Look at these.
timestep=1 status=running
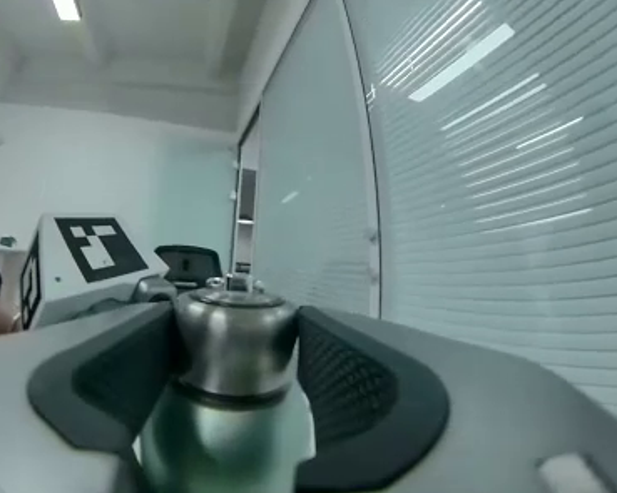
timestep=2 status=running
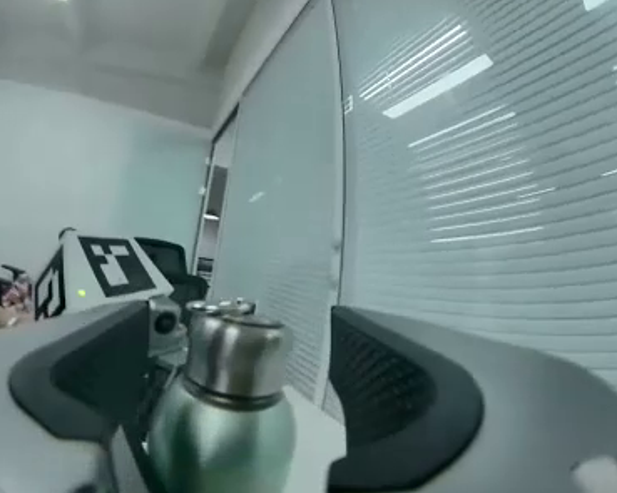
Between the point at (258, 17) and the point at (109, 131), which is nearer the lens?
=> The point at (258, 17).
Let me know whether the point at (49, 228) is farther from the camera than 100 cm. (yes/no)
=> Yes.
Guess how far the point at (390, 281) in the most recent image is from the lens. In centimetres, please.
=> Roughly 58 cm.
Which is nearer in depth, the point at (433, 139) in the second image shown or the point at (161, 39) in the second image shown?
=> The point at (433, 139) in the second image shown.
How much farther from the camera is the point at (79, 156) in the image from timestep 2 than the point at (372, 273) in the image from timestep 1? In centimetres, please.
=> 99 cm.
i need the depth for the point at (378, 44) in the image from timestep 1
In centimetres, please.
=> Roughly 60 cm.
